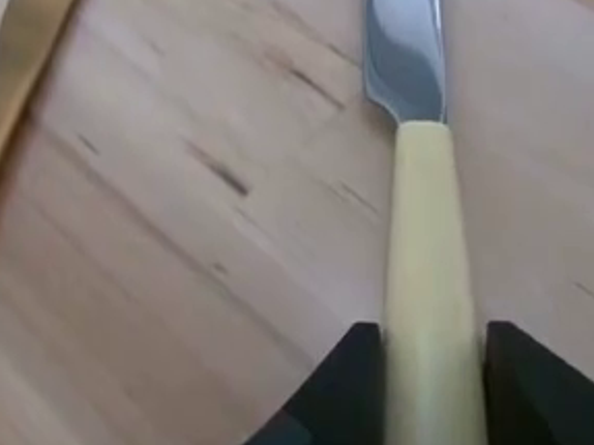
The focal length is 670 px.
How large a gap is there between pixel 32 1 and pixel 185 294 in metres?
0.079

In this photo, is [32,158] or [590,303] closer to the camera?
[590,303]

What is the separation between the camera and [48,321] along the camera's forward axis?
0.120 metres

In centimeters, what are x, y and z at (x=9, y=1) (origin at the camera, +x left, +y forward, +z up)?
(6.2, 15.4, 4.8)

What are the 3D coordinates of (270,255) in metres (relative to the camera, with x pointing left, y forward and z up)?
(0.004, 0.120, -0.006)

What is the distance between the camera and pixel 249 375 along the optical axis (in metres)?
0.111

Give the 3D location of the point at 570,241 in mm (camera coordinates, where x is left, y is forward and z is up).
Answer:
(-48, 114, -3)

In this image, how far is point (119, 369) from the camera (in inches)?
4.51

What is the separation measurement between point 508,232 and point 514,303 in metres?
0.013

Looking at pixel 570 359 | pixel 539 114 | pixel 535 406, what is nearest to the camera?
pixel 535 406

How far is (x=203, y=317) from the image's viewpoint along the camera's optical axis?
4.59 inches

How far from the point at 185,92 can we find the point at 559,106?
7.4cm

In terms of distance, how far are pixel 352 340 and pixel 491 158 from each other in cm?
4.8

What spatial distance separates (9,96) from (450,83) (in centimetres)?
8.8

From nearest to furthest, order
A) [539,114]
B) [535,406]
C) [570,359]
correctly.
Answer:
[535,406]
[570,359]
[539,114]

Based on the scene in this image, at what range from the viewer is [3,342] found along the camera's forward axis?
0.119 m

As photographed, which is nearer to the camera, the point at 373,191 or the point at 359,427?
the point at 359,427

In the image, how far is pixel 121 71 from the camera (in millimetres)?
142

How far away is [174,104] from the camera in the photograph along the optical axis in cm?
13.6

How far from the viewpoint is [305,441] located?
0.067m

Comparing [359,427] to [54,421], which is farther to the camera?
[54,421]

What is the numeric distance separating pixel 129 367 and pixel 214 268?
22 mm

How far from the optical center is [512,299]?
0.364 feet
